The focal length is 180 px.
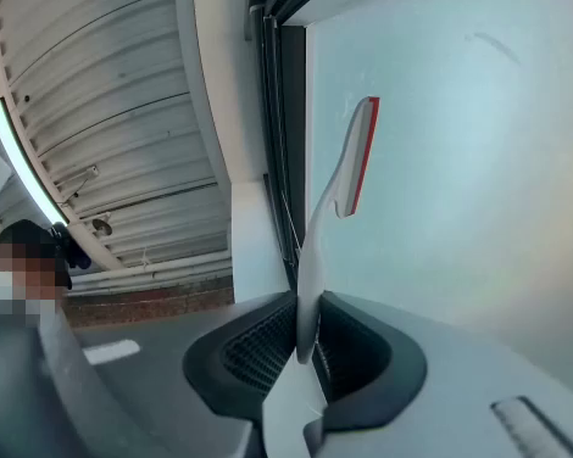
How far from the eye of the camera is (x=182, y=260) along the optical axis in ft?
5.51

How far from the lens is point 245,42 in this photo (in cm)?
62.2

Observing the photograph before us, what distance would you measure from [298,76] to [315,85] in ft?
0.18

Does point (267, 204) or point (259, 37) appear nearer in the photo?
point (259, 37)

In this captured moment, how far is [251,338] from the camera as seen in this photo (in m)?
0.07

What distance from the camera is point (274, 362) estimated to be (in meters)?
0.09

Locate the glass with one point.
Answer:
[510,141]

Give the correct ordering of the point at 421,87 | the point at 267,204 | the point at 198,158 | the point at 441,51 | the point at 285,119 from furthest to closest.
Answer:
the point at 198,158 → the point at 267,204 → the point at 285,119 → the point at 421,87 → the point at 441,51

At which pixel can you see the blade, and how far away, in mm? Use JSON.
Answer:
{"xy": [356, 156], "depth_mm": 104}

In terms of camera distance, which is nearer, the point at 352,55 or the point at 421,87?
the point at 421,87

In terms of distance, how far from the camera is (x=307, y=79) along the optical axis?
0.997ft

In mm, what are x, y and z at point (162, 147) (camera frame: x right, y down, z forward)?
(-954, -575, 1190)

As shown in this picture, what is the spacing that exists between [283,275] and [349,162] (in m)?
0.75

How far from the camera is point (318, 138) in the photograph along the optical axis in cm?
34.2

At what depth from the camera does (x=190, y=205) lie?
163.5 cm

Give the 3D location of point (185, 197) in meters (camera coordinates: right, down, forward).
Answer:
(-0.913, -0.259, 1.564)

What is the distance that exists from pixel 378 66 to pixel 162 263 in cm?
205.6

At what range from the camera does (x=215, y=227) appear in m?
1.89

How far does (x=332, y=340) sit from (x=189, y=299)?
2.15 m
